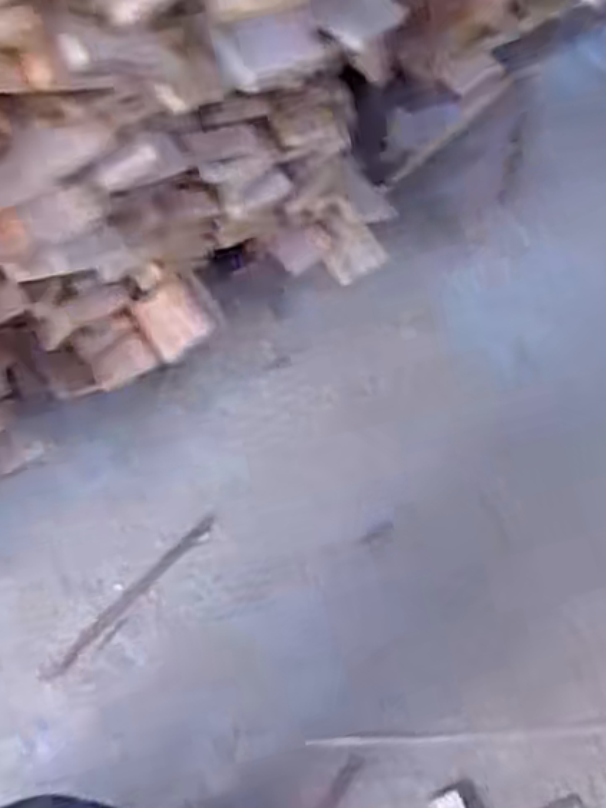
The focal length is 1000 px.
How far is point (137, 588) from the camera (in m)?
1.39
